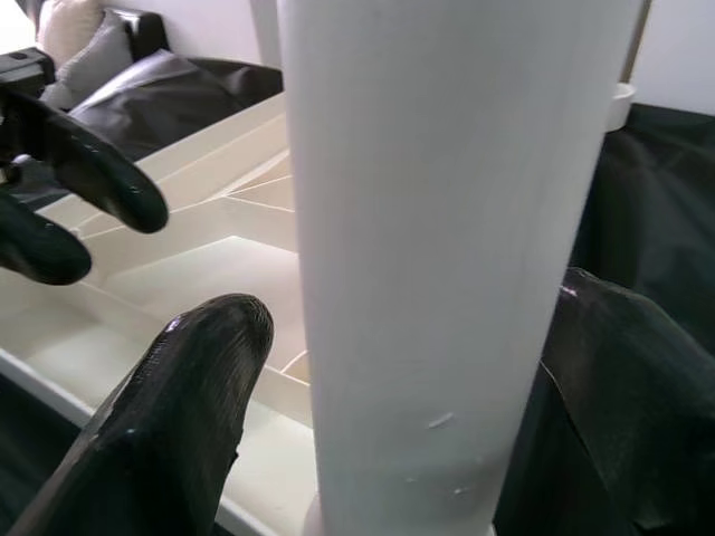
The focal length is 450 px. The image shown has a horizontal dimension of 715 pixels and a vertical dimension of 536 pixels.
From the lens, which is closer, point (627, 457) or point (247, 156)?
point (627, 457)

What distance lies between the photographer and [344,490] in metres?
0.08

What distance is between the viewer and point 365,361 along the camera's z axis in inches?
2.56

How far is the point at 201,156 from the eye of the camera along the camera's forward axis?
0.43m

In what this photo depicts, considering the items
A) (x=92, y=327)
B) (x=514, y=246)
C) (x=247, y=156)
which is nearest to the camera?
(x=514, y=246)

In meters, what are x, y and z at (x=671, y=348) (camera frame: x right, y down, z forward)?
(0.045, 0.012, 0.065)

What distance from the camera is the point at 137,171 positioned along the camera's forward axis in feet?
0.65

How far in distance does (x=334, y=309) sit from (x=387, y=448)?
0.086 feet

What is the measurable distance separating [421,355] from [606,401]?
0.104 ft

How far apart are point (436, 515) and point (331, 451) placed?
0.076ft

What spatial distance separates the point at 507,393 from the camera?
0.233 ft

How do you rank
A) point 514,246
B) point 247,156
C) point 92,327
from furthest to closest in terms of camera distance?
point 247,156 > point 92,327 > point 514,246

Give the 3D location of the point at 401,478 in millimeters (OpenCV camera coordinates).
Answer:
(7, 36, 76)

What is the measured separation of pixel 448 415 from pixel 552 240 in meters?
0.03

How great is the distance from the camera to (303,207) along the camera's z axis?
0.200 feet

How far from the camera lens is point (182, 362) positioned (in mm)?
66

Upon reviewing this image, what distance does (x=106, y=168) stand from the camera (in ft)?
0.63

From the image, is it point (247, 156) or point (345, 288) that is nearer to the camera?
point (345, 288)

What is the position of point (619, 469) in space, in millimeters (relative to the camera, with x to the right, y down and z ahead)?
(39, 31, 67)

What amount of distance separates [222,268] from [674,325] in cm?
31.3

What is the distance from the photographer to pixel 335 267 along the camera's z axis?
61 mm

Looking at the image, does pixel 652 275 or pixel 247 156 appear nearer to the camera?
pixel 652 275

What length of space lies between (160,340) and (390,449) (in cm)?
4.1
